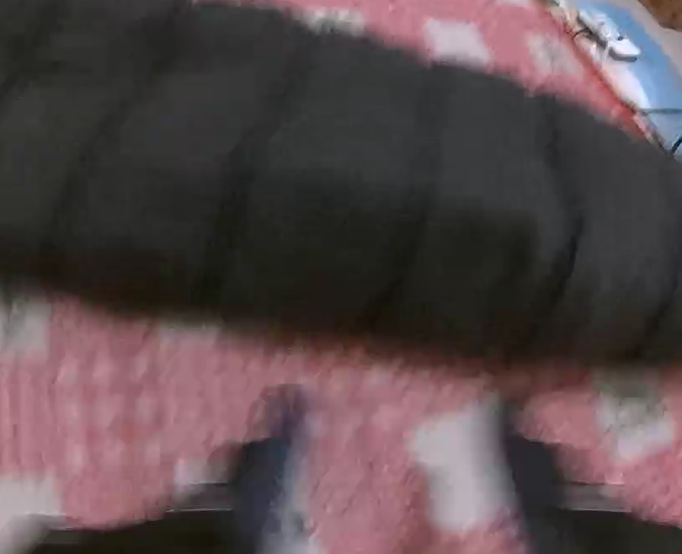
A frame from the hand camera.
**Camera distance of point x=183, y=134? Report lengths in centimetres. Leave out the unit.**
14.8

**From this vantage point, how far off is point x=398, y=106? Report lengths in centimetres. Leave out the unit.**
16.7

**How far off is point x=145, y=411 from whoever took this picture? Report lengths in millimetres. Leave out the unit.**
137

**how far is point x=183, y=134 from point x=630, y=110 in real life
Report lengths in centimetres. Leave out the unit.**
28.2

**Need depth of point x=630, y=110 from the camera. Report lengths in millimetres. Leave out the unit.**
290

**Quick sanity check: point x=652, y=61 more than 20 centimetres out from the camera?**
Yes

